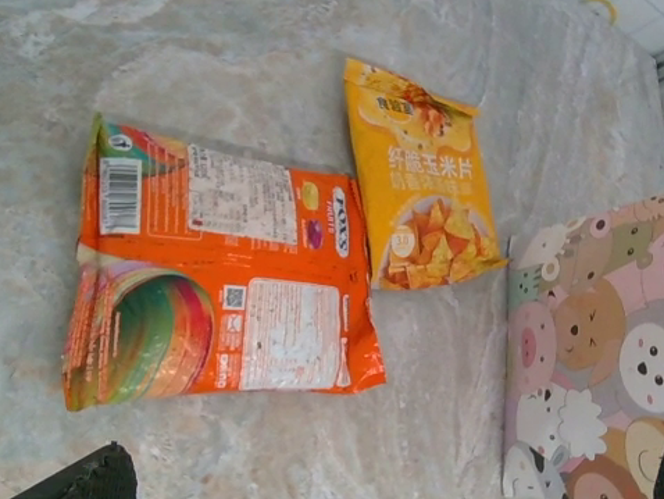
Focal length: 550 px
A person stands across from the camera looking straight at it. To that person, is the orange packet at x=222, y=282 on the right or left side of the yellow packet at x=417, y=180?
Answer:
Right.
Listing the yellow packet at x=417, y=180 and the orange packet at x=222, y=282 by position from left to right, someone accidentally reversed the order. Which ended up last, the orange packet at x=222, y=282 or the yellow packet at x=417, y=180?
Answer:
The orange packet.
